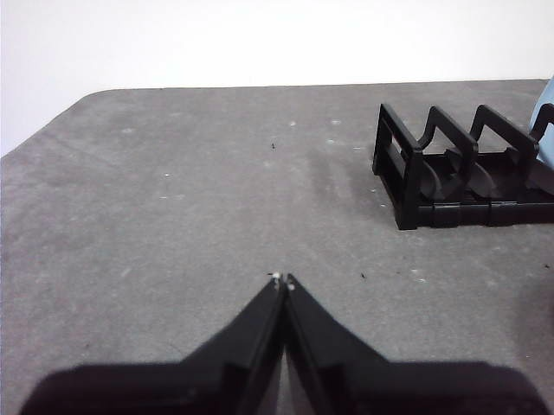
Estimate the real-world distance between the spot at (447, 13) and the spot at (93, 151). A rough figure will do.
Approximately 63 centimeters
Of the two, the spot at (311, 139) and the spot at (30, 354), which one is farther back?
The spot at (311, 139)
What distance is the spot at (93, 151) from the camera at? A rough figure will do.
Approximately 50 centimeters
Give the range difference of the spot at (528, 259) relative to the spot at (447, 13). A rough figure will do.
Approximately -38 centimeters
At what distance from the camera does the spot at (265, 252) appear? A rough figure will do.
Approximately 33 centimeters
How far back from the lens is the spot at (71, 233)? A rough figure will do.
Approximately 36 centimeters
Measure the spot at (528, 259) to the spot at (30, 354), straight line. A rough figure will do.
Approximately 37 centimeters
